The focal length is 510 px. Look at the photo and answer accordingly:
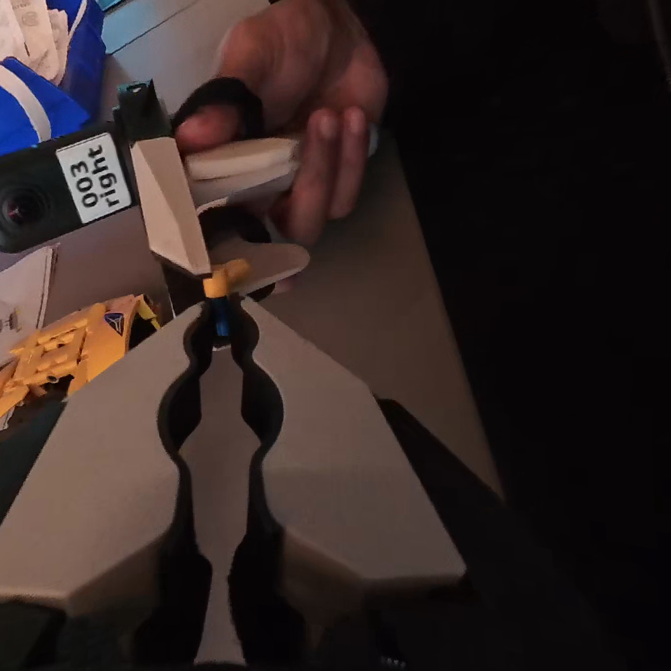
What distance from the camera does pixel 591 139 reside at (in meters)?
0.237

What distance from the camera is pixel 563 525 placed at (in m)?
0.179

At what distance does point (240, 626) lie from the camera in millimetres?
200

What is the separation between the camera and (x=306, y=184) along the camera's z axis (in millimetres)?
228

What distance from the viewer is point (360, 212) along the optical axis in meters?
0.298

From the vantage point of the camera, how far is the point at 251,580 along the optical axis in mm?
208

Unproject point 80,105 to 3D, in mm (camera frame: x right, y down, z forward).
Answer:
(-228, -204, 417)

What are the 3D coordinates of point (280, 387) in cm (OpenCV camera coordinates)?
(-1.2, 1.0, 9.9)

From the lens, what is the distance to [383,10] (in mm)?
255

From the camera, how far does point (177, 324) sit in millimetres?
114

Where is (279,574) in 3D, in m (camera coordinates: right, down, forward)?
(-0.009, 0.033, 0.071)

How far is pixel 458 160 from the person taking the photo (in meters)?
0.264
